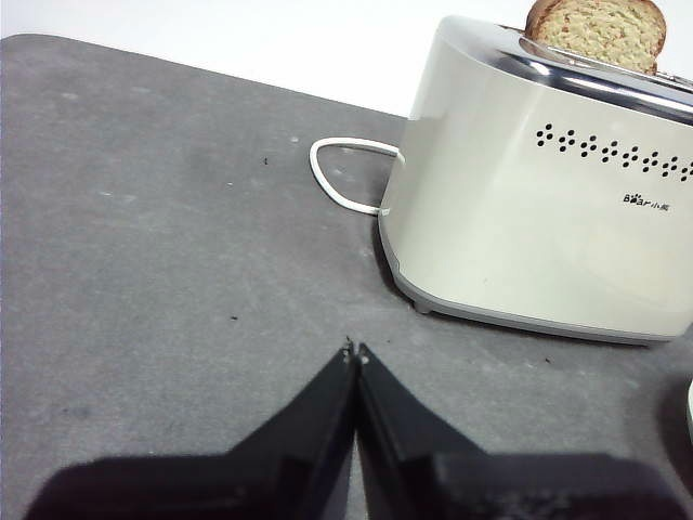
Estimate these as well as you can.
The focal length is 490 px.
Q1. the depth at pixel 293,480?
A1. 6.3 cm

Q2. Would pixel 271,368 be farther from the viewpoint than pixel 109,452?
A2. yes

Q3. In three-dimensional space, how far apart are pixel 380,330 and pixel 271,368?
A3. 8.5 cm

Q4. What depth would a depth sensor at the camera report for pixel 413,364?
A4. 31.9 cm

Q5. Estimate the camera's range to pixel 77,276.
A5. 31.0 cm

Q6. Estimate the camera's range to pixel 380,330.
A6. 33.9 cm

Q7. Tell me the distance between the camera and pixel 250,316.
A7. 31.9 cm

